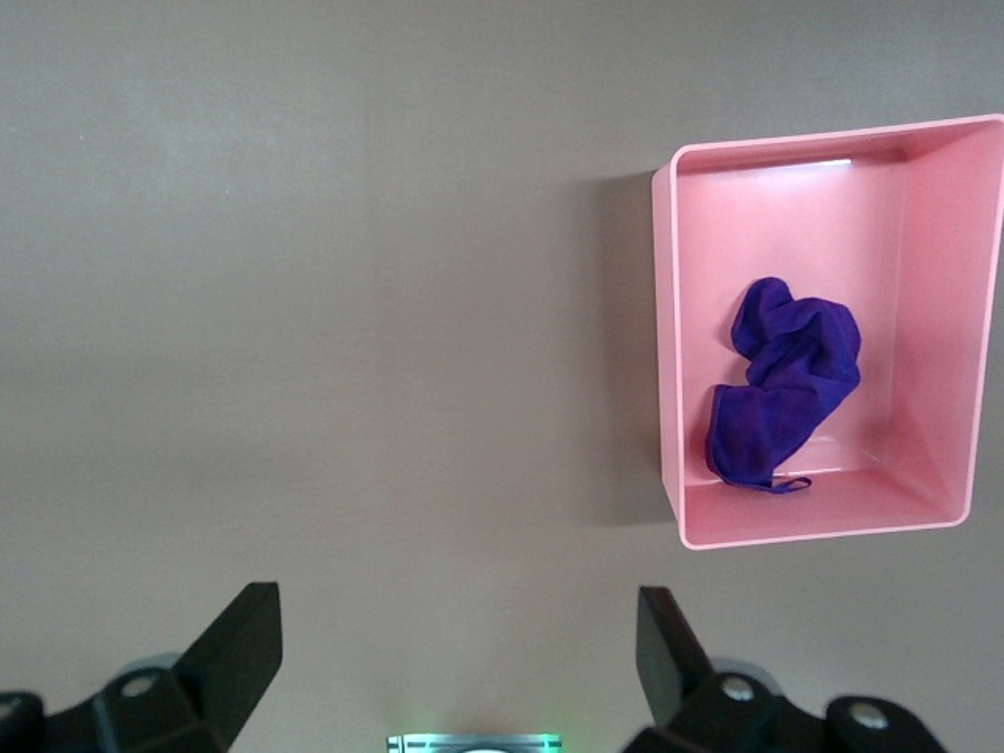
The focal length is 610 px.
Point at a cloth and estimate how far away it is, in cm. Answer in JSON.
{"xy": [800, 345], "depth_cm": 52.8}
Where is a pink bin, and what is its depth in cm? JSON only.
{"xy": [876, 220], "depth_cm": 53.7}
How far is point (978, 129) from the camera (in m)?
0.445
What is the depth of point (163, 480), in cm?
60.2
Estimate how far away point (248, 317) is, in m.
0.559
